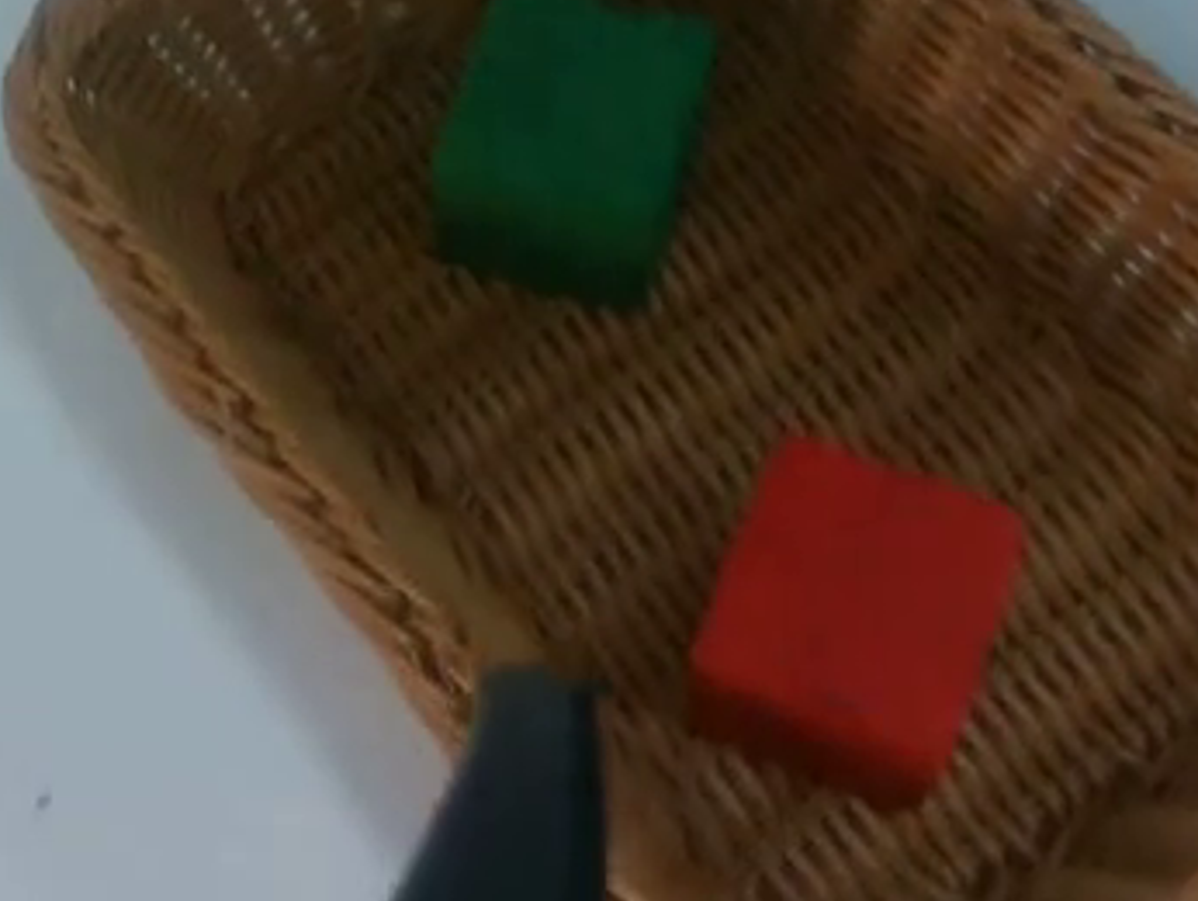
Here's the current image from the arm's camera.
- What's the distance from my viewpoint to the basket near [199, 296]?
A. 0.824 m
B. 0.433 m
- B.
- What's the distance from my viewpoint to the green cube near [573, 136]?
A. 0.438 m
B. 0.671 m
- A.
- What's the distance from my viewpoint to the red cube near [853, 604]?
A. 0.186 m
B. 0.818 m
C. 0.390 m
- C.
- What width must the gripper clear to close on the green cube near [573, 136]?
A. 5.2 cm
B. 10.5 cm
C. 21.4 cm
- A.
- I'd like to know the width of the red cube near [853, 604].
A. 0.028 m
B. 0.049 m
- B.
